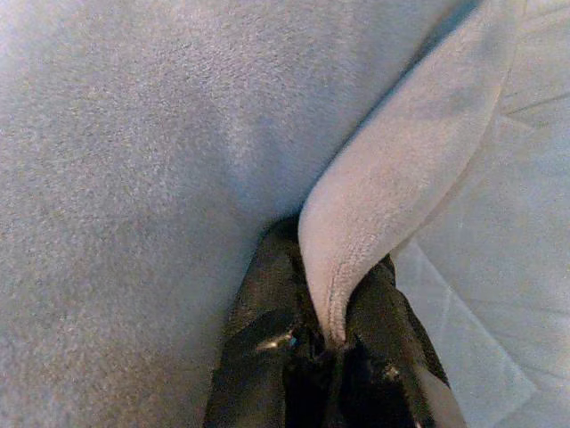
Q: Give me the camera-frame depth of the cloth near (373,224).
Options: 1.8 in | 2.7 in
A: 2.7 in
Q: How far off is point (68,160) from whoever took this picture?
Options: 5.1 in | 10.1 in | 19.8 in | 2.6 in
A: 2.6 in
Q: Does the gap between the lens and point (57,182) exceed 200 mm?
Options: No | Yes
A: No
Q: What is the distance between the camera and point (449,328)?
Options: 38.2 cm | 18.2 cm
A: 18.2 cm
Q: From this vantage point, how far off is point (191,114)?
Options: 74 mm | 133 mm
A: 74 mm
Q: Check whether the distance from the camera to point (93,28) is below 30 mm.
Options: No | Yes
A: No
